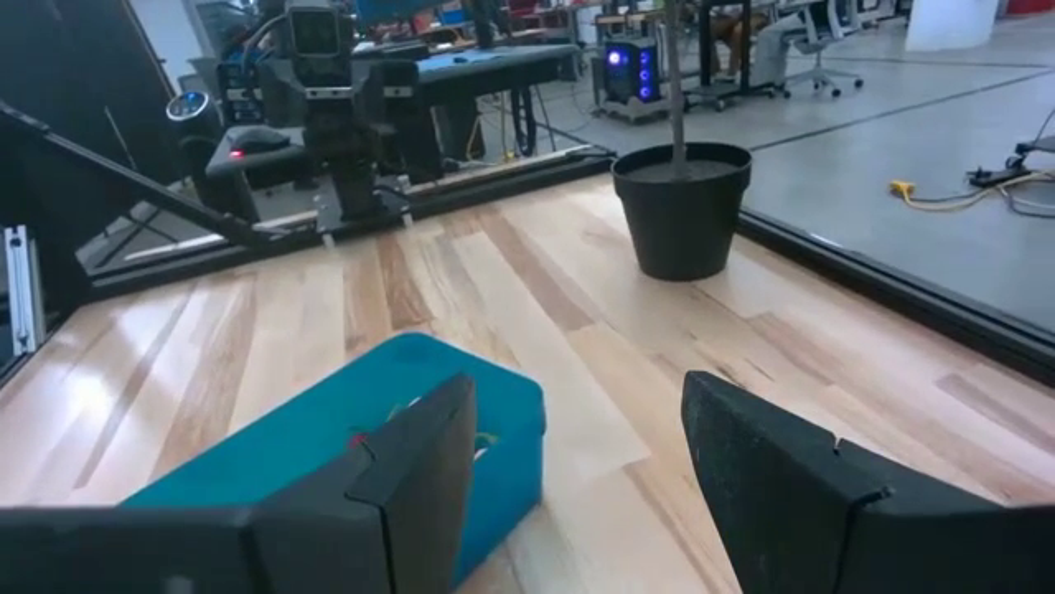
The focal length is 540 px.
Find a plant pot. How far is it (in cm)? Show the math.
Location: (683, 212)
Opposite edges: (627, 217), (739, 207)
Size in pixels = √((739 - 627)² + (217 - 207)²) = 112 px
Physical size ≈ 9.6 cm
Depth = focal length × physical size / size in pixels = 540 × 9.6 / 112 = 46.3 cm
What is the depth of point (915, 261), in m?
2.05
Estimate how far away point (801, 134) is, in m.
3.62
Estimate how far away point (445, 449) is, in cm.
8.1
